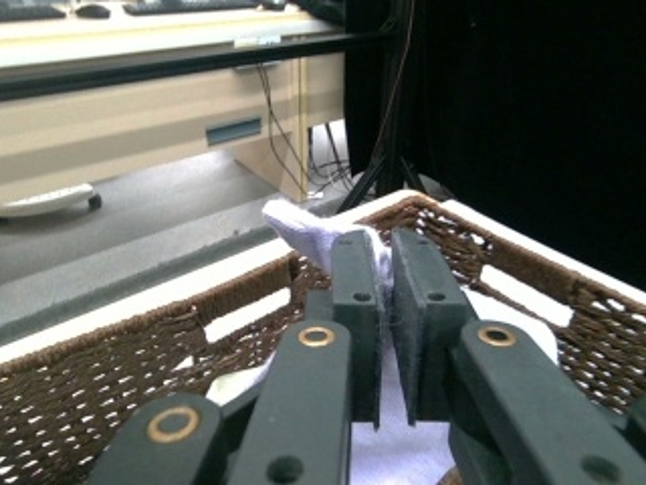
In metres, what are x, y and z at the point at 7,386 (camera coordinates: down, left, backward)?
(0.084, 0.183, -0.257)

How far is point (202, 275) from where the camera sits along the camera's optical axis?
0.528 metres

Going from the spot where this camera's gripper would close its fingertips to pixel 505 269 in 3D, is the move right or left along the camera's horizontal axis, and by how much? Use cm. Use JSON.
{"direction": "right", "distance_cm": 14.1}

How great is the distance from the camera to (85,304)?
1.396 meters

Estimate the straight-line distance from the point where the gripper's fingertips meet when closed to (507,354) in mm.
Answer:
51

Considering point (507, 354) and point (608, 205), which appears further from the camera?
point (608, 205)

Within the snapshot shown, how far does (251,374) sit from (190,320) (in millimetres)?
78

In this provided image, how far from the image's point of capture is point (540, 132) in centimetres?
131.3

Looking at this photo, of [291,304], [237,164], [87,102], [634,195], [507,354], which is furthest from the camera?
[237,164]

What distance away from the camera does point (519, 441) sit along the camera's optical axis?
0.169 ft

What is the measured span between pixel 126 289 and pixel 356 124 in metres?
1.021

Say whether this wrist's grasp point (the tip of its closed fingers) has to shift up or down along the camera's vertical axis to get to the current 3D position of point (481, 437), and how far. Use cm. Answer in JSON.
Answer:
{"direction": "down", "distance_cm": 2.3}

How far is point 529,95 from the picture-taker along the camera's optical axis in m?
1.304

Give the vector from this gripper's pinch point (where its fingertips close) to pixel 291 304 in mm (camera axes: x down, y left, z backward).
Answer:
(45, 39, -264)

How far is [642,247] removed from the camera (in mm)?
1164

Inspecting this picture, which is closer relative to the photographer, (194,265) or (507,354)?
(507,354)

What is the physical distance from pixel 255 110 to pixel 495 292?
4.556ft

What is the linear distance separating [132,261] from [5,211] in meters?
0.570

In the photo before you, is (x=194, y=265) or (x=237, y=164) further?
(x=237, y=164)

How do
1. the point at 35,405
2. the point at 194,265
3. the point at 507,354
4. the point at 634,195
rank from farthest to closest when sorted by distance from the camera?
1. the point at 194,265
2. the point at 634,195
3. the point at 35,405
4. the point at 507,354

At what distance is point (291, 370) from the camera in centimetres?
6.3

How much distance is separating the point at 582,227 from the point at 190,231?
1.373 m

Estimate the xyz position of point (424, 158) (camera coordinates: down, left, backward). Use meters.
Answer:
(-0.331, -0.403, -1.722)

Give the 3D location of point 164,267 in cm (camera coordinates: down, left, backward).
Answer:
(8.9, 55.4, -154.7)

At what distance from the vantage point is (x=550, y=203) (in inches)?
53.38

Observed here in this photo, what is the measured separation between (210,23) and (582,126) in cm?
113.7

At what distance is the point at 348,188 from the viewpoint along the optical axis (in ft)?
6.586
